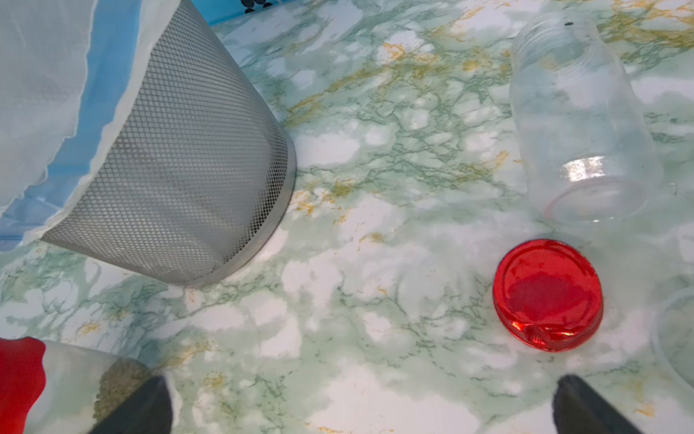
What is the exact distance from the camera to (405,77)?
1.324ft

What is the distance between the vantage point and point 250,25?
0.562 m

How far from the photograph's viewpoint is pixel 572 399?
0.089m

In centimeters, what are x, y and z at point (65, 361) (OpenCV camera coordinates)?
(-19.2, 8.9, 29.0)

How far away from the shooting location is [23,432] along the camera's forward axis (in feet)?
0.869

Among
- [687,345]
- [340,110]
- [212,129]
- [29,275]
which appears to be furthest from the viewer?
[29,275]

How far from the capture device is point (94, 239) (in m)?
0.280

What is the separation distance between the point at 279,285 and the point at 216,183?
101mm

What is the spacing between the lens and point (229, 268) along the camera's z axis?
0.371 m

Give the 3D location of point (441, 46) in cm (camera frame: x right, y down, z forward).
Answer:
(9.9, -16.6, 40.1)

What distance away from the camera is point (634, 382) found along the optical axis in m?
0.238

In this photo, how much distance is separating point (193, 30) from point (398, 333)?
247 millimetres

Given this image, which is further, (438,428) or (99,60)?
(438,428)

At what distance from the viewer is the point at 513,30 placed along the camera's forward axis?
14.75 inches

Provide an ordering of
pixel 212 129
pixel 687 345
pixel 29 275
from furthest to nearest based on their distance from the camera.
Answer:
pixel 29 275
pixel 212 129
pixel 687 345

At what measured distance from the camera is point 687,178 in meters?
0.267

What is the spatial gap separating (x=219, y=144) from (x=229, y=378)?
174mm

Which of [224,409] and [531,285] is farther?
[224,409]

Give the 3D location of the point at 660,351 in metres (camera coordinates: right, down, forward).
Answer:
(0.178, 0.070, 0.237)

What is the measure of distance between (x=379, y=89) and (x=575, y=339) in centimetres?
27.1

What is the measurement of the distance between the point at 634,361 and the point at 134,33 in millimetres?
318

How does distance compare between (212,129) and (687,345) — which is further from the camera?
(212,129)

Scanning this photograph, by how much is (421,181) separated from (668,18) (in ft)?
0.787
